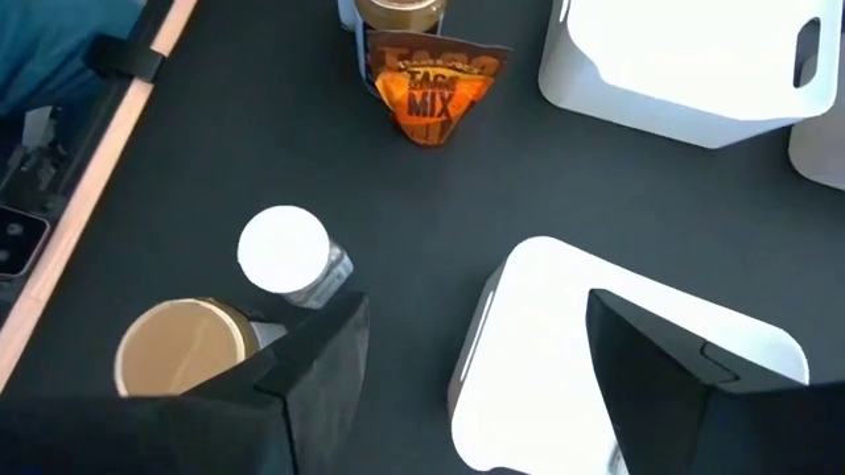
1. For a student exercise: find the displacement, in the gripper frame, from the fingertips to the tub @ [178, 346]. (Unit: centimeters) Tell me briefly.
Shift 12.0 centimetres left, 5.6 centimetres down and 6.6 centimetres forward.
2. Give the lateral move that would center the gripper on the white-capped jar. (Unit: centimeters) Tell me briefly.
Approximately 8.1 centimetres left.
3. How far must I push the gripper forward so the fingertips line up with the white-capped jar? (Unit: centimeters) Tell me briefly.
Roughly 10.0 centimetres ahead of the tips.
